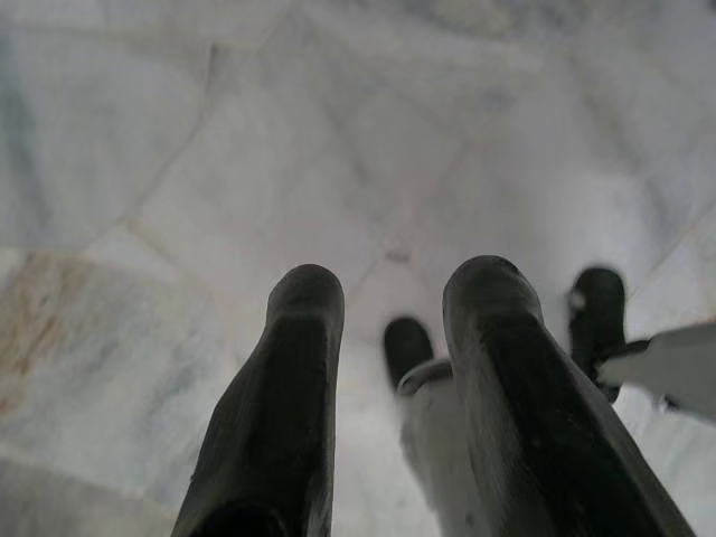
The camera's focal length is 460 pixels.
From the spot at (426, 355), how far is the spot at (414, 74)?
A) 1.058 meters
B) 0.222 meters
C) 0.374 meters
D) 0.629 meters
C
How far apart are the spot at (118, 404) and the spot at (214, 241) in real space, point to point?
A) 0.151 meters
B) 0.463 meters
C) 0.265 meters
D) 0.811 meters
C
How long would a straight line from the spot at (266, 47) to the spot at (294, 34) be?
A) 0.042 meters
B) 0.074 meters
A
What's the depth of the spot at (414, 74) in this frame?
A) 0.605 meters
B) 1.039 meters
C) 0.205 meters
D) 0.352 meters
A
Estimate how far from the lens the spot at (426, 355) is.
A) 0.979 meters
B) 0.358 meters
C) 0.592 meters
C
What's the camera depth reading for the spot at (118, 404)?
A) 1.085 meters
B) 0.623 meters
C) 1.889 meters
B
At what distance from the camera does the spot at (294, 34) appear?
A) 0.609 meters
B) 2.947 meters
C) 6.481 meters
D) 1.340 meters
A
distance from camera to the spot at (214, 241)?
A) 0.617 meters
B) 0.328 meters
A
